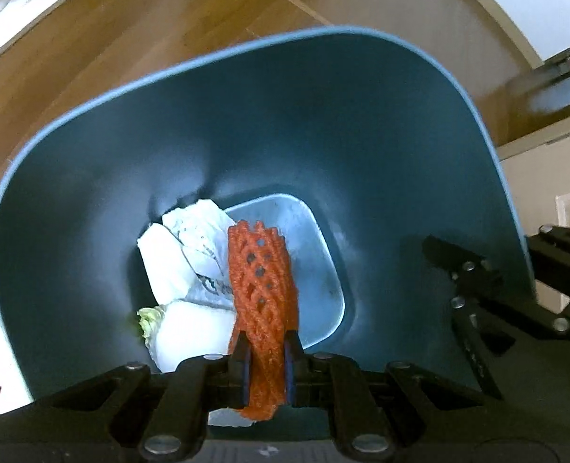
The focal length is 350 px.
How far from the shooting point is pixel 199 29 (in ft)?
1.66

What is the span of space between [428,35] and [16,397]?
50.42 inches

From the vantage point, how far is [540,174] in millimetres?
610

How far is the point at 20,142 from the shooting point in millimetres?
337

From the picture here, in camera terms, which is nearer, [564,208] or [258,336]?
[258,336]

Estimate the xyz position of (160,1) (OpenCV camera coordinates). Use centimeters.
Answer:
(-20.8, -39.6, 48.1)

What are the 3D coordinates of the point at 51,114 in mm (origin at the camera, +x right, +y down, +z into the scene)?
(-298, -157, 364)

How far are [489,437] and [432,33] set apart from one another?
121.5 centimetres

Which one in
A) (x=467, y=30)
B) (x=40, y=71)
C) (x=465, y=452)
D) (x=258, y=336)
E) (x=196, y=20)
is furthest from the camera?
(x=467, y=30)

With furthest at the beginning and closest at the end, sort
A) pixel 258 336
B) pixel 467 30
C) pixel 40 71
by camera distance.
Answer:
pixel 467 30
pixel 40 71
pixel 258 336

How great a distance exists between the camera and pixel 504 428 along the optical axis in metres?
0.05

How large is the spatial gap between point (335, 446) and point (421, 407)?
0.078ft

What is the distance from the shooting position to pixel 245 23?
55.8cm

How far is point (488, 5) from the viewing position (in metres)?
1.38

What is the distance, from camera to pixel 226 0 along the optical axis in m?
0.55

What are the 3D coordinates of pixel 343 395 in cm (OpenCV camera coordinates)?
(1.4, 3.9, 7.6)

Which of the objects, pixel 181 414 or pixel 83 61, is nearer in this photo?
pixel 181 414

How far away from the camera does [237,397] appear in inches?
3.69

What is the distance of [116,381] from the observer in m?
0.08

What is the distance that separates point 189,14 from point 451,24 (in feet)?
3.56

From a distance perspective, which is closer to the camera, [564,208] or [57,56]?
[57,56]

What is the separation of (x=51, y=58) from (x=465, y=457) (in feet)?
1.86

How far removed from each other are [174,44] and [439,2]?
1206 mm
